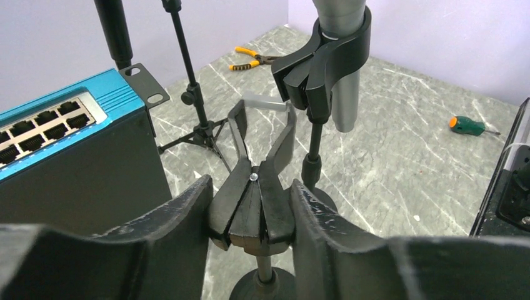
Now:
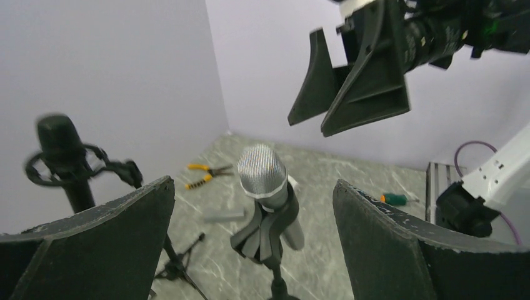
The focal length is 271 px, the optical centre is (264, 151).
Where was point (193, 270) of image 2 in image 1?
[221, 145]
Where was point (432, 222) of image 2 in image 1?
[509, 162]
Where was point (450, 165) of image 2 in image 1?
out of view
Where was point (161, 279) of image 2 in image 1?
[189, 144]
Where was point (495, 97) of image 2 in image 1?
out of view
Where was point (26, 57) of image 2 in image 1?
out of view
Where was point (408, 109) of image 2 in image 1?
out of view
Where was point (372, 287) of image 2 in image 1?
on the gripper
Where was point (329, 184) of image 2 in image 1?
[390, 95]
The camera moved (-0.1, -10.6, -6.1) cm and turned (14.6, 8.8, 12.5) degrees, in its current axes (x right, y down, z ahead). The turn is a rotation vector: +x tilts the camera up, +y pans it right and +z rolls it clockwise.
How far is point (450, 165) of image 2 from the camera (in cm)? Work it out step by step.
In image 1: out of view, so can't triangulate
Depth by eye ≈ 77.9 cm
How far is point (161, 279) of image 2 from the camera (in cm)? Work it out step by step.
In image 1: (189, 144)
Lens distortion: small
Without the rotation = (189, 144) rotated by (-14.6, -8.8, -12.5) degrees = (147, 239)
Parallax in y = 239 - 279 = -40 px
Pixels from centre = 239 - 151 = 88 px
Depth = (focal length · move down - pixels from centre · move ahead) / parallax = (271 · (-10.6) - 88 · (-6.1)) / (-40) = (-2872.6 - (-536.8)) / (-40) = -2335.8 / (-40) = 58.4 cm
